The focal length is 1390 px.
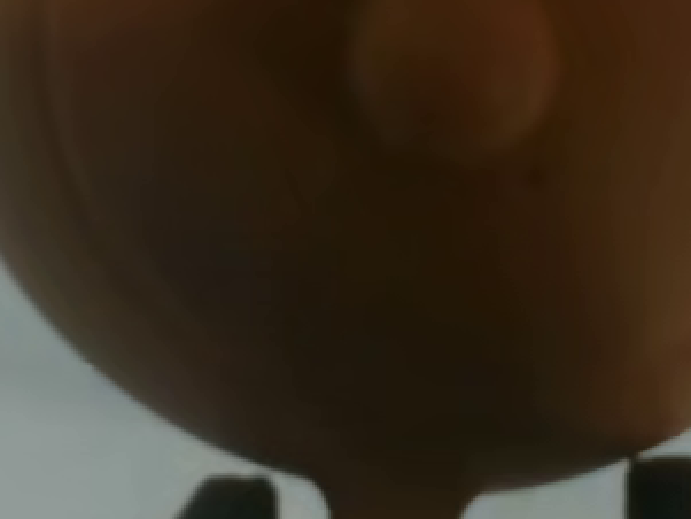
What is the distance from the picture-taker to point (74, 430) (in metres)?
0.185

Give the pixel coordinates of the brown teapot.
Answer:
[432,67]

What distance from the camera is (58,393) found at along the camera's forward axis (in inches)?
7.23

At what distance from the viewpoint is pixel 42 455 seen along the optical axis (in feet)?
0.611

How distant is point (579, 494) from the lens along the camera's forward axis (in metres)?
0.182

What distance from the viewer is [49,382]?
0.602 ft

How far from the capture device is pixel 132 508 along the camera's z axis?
18.7cm
